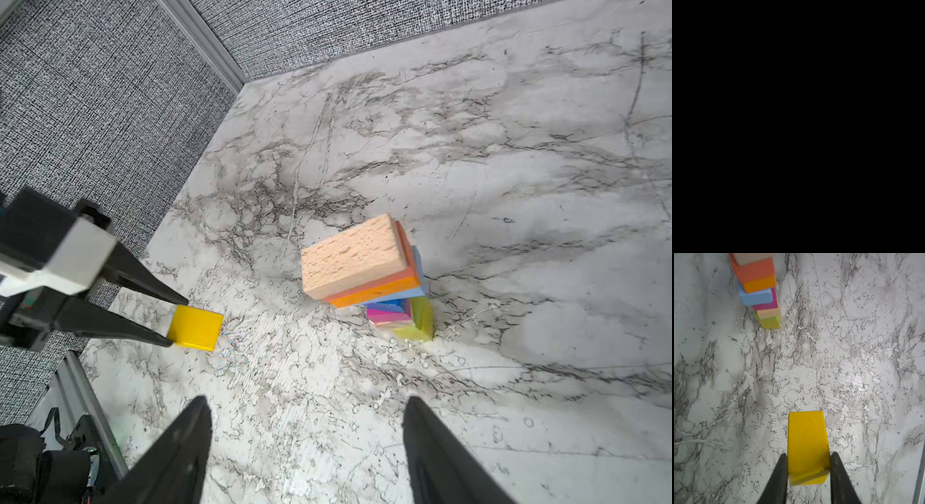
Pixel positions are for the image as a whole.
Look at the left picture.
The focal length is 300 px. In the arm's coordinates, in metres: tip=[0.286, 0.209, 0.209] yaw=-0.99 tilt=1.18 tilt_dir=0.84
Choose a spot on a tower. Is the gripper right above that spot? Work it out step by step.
Tower: at (376, 290)
Spot straight below the gripper: (440, 448)
Gap right in the image ~ 0.006 m, after correcting for the viewing angle (in raw pixels, the point is left of the landing spot)
Gap up in the image ~ 0.071 m
Image right, in the arm's axes = (cos(yaw), sin(yaw)) = (cos(-0.99), sin(-0.99)) = (0.549, -0.836)
Image up, in the arm's axes = (-sin(yaw), cos(yaw)) = (0.836, 0.549)
Move = gap right * image right + gap up * image up = 0.006 * (0.549, -0.836) + 0.071 * (0.836, 0.549) = (0.063, 0.034) m
Goal = tip + move = (0.286, 0.209) + (0.063, 0.034) = (0.349, 0.243) m
Length of the move = sqrt(0.063**2 + 0.034**2) = 0.072 m
Lined up (within 0.02 m)? 0.072 >= 0.02, so no
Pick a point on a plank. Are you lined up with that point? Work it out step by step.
Plank: at (351, 257)
Spot straight below the gripper: (440, 448)
Gap right in the image ~ 0.003 m
Gap up in the image ~ 0.078 m
Image right, in the arm's axes = (cos(yaw), sin(yaw)) = (cos(-0.99), sin(-0.99)) = (0.549, -0.836)
Image up, in the arm's axes = (-sin(yaw), cos(yaw)) = (0.836, 0.549)
Move = gap right * image right + gap up * image up = 0.003 * (0.549, -0.836) + 0.078 * (0.836, 0.549) = (0.067, 0.040) m
Goal = tip + move = (0.286, 0.209) + (0.067, 0.040) = (0.353, 0.249) m
Length of the move = sqrt(0.067**2 + 0.040**2) = 0.078 m
Lined up (within 0.02 m)? 0.078 >= 0.02, so no
